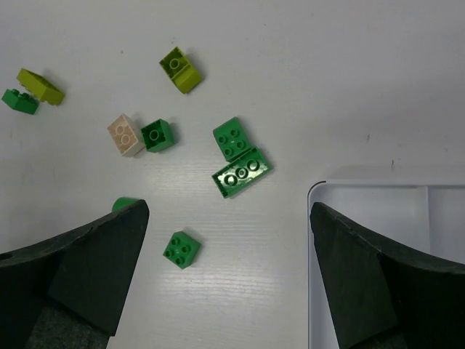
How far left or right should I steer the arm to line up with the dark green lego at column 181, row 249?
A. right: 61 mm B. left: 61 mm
B

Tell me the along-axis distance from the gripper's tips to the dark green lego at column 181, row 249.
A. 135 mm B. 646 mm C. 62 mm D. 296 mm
C

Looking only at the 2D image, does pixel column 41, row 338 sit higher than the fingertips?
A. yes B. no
B

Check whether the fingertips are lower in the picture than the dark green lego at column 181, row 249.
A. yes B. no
B

